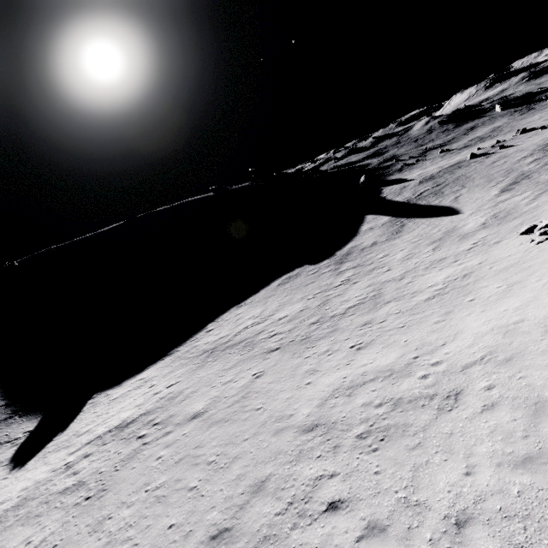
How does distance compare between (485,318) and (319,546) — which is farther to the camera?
(485,318)

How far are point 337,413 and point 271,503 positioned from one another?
13.4ft

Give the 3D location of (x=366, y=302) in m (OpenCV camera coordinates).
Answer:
(7.13, 2.20, 21.02)

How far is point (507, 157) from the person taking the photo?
4122 centimetres

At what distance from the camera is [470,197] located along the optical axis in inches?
1341

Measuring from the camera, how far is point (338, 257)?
37.0 meters

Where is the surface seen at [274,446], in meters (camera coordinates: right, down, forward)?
(0.02, 7.23, 11.48)

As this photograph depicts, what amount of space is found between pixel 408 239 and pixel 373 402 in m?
25.4

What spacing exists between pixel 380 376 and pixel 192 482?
936 cm

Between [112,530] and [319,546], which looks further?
[112,530]

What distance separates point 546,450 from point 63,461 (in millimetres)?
26335

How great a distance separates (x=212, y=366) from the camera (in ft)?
73.9

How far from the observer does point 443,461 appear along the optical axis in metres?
8.05

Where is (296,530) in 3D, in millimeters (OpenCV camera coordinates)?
(668, 7553, 8070)

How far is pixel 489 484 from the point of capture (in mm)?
6984

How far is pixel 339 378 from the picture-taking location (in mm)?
13836

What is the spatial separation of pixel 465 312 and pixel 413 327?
2610mm

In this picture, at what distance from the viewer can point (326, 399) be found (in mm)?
12766

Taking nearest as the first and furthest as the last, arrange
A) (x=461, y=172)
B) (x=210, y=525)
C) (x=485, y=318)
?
1. (x=210, y=525)
2. (x=485, y=318)
3. (x=461, y=172)

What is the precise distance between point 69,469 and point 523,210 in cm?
3954

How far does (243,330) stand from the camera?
2727cm

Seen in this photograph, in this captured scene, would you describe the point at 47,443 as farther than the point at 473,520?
Yes

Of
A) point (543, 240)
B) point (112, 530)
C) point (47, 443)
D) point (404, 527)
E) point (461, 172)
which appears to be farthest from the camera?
point (461, 172)
